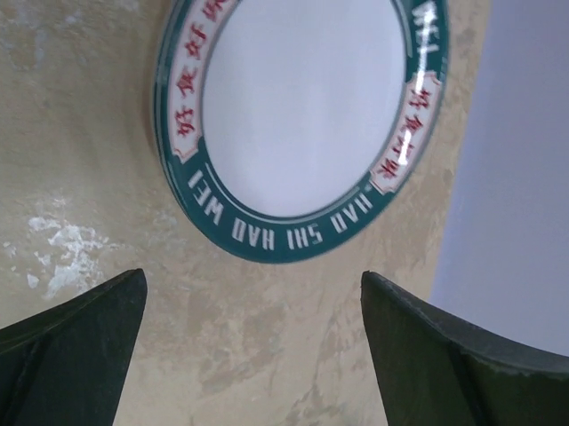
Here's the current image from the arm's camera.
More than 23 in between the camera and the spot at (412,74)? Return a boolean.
false
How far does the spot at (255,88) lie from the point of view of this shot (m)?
0.202 m
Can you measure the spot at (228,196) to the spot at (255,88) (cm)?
6.0 cm
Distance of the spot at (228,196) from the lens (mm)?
214 mm
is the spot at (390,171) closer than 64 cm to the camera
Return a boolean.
true
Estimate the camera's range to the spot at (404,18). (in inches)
9.1 in
